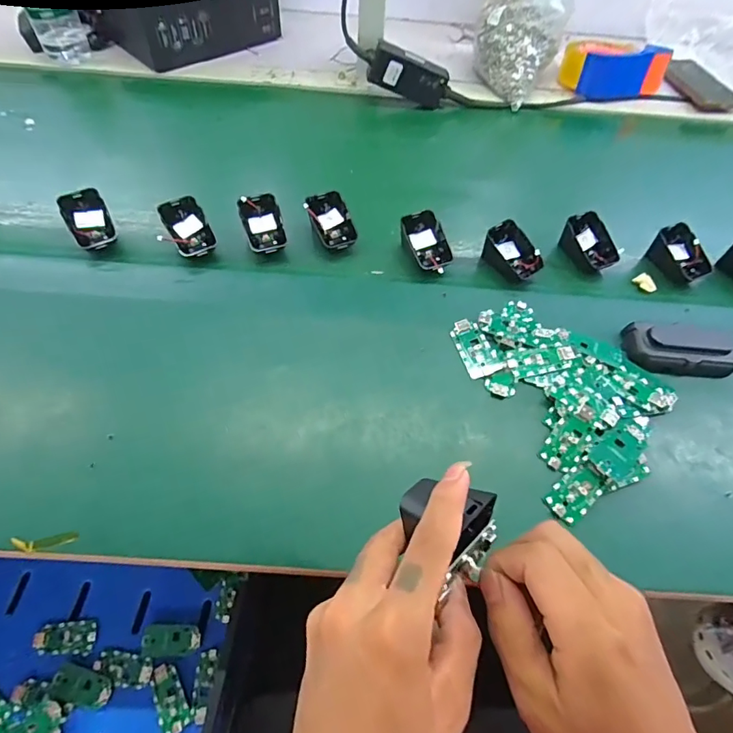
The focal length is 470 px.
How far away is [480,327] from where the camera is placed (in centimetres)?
48.4

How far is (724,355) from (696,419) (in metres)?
0.072

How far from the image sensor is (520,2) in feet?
2.423

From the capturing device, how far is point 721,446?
0.440 m

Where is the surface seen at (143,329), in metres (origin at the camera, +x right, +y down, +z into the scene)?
(-0.227, -0.037, 0.484)

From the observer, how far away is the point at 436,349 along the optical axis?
18.68 inches

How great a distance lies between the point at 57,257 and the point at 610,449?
60.2 centimetres

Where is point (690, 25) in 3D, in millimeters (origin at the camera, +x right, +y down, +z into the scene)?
(574, -604, 841)

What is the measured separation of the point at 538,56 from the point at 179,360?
0.706 m

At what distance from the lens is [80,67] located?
2.453 feet

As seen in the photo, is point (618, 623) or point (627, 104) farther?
point (627, 104)

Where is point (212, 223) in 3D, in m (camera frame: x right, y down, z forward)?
(-0.180, -0.168, 0.557)

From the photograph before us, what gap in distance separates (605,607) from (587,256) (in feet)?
1.456

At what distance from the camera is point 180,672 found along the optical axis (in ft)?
1.671

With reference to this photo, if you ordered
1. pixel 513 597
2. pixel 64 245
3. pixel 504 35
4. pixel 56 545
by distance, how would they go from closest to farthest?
pixel 513 597 < pixel 56 545 < pixel 64 245 < pixel 504 35

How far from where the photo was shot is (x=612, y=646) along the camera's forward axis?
19.4 cm

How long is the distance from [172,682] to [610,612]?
19.25 inches

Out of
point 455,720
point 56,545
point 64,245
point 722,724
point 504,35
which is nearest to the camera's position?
point 455,720

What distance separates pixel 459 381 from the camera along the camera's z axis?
18.04 inches

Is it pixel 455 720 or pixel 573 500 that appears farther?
pixel 573 500

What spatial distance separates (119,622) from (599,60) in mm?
1008

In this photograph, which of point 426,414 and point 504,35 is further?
point 504,35

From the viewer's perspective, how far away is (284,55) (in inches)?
31.59
